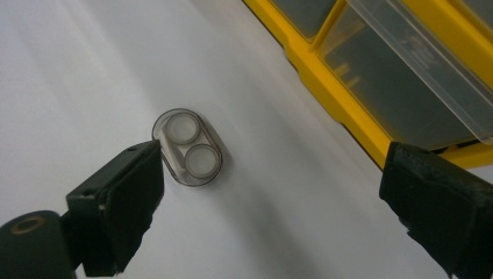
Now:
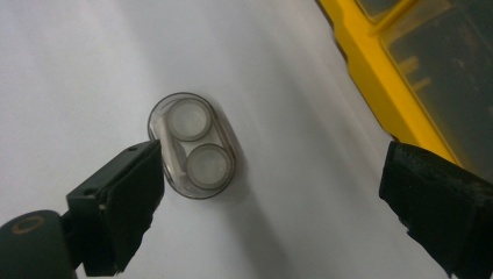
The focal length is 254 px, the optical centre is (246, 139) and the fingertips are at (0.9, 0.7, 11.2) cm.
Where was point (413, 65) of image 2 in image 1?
[345, 69]
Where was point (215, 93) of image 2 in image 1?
[201, 107]
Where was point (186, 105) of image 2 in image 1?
[180, 118]
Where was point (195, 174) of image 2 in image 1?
[192, 168]
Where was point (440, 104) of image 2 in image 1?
[367, 94]
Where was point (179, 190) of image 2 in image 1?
[180, 180]
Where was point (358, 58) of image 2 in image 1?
[305, 70]
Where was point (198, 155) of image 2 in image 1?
[192, 153]
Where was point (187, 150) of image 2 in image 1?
[183, 152]
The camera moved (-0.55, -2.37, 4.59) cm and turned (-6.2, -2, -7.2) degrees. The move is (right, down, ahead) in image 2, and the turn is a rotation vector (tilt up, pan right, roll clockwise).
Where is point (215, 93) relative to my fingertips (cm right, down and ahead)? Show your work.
In image 1: (201, 107)
Lens distortion: small
With the camera's turn undone = (201, 107) rotated by (6.2, 2, 7.2) degrees = (215, 74)
Shift in y = 74 - 93 = -19 px
Pixels from centre = 74 - 139 = -65 px
Depth = (focal length · move down - pixels from centre · move ahead) / shift = (254 · (-2.37) - (-65) · 4.59) / (-19) = (-601.98 - (-298.35)) / (-19) = -303.63 / (-19) = 16.0 cm
Right of the camera = (x - centre x) · depth / focal length = (215 - 246) · 16.0 / 254 = -2.0 cm
Down from the camera = (y - centre y) · depth / focal length = (93 - 139) · 16.0 / 254 = -2.9 cm
Offset = (right, down, depth) - fingertips = (-2.0, -2.9, 16.0) - (0.9, 0.7, 11.2) = (-2.9, -3.6, 4.8) cm
Between the fingers? no
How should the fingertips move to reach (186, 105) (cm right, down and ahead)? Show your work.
In image 1: (180, 118)
Lens distortion: small
With the camera's turn undone = (180, 118) rotated by (6.2, 2, 7.2) degrees = (193, 83)
Shift in y = 83 - 105 = -22 px
Pixels from centre = 83 - 139 = -56 px
Depth = (focal length · move down - pixels from centre · move ahead) / shift = (254 · (-2.37) - (-56) · 4.59) / (-22) = (-601.98 - (-257.04)) / (-22) = -344.94 / (-22) = 15.7 cm
Right of the camera = (x - centre x) · depth / focal length = (186 - 246) · 15.7 / 254 = -3.7 cm
Down from the camera = (y - centre y) · depth / focal length = (105 - 139) · 15.7 / 254 = -2.1 cm
Offset = (right, down, depth) - fingertips = (-3.7, -2.1, 15.7) - (0.9, 0.7, 11.2) = (-4.6, -2.8, 4.5) cm
Between the fingers? no
